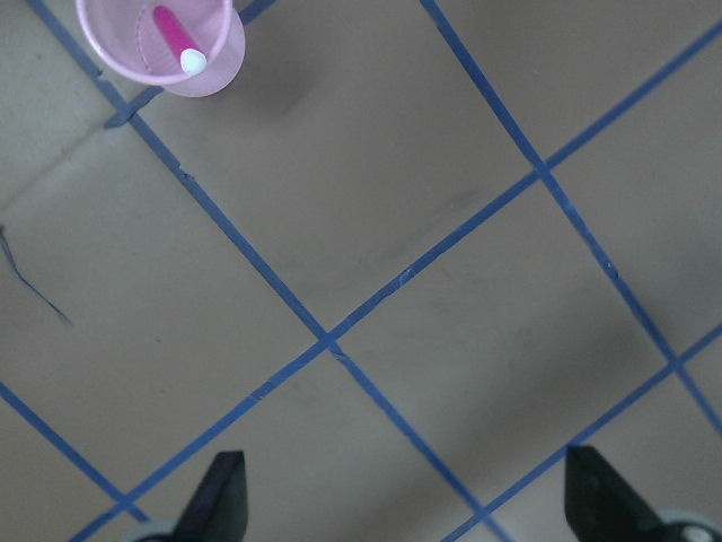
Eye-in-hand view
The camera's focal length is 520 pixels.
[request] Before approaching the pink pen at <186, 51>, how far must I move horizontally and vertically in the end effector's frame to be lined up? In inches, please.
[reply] left by 4.5 in, up by 6.6 in
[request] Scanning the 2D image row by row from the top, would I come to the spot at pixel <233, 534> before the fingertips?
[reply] no
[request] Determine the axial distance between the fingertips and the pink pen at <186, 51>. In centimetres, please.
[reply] ~16.2 cm
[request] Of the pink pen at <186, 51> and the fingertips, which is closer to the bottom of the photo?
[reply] the fingertips
